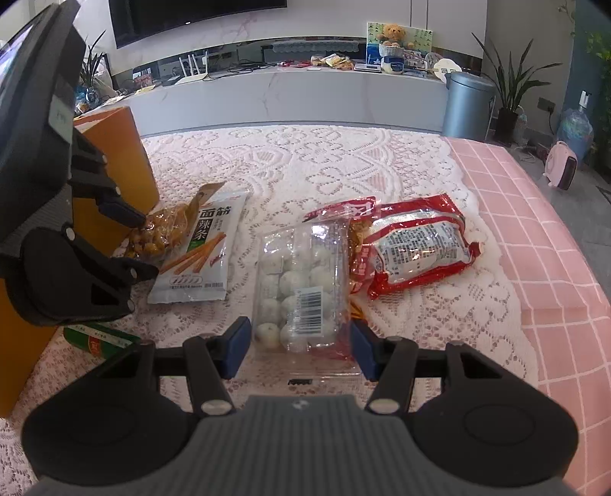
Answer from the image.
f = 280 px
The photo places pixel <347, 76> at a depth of 4.1 feet.
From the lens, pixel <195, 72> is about 4.7 feet away.
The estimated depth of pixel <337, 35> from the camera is 4.2 feet.
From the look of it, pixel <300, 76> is 4.2 feet from the camera.
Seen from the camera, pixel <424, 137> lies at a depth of 1.2 feet.
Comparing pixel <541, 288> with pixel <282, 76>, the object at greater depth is pixel <282, 76>.
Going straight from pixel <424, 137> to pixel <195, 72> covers 5.5 feet.
